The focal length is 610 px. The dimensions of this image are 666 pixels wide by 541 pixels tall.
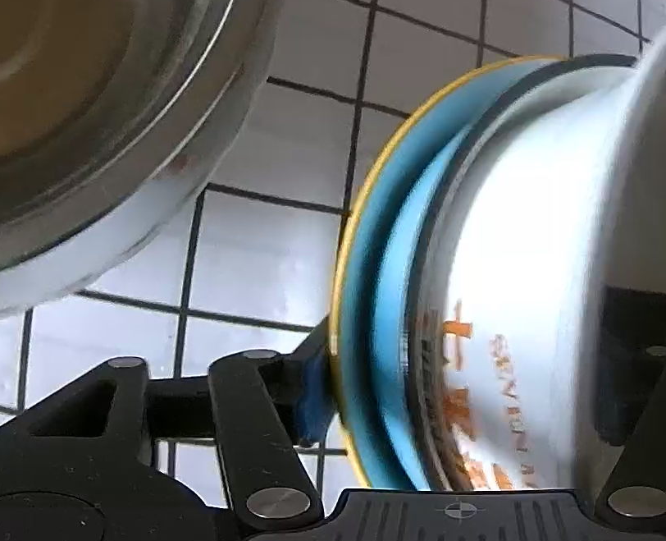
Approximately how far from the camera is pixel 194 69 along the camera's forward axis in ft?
0.426

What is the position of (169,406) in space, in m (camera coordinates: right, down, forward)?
(-0.026, 0.022, 0.093)

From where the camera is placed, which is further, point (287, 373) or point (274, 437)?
point (287, 373)

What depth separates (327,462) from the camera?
0.643 feet

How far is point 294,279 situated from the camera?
198 millimetres

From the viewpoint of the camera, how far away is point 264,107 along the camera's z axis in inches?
7.81

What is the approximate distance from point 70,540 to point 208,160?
3.95 inches

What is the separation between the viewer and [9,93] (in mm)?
163

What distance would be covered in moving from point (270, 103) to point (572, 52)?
0.145m

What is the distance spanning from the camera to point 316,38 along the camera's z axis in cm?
20.6

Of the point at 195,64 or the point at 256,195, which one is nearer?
the point at 195,64

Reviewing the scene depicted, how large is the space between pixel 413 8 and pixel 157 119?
0.447 feet

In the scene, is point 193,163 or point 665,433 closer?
point 665,433

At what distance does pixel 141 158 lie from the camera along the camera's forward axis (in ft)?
0.408

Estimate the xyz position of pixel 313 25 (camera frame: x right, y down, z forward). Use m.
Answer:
(-0.009, -0.086, 0.206)

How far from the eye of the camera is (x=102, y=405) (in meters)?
0.089

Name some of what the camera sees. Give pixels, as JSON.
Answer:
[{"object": "blue plate", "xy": [376, 240]}]

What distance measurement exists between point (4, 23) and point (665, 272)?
8.66 inches
